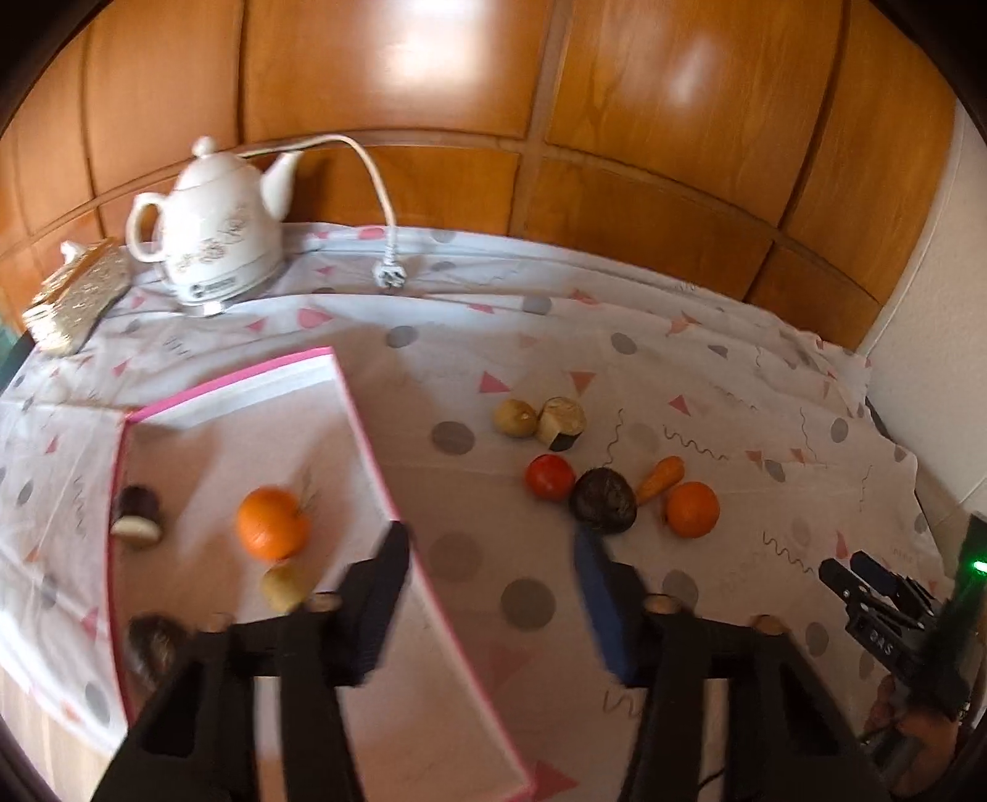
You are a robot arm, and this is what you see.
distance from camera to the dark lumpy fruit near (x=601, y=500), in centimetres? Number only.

21.8

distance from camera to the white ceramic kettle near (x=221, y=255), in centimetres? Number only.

28.1

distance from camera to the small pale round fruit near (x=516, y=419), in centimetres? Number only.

25.3

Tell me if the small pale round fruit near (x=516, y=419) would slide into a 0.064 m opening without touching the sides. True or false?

true

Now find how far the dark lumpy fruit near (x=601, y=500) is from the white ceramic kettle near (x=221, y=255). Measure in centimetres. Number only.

40.7

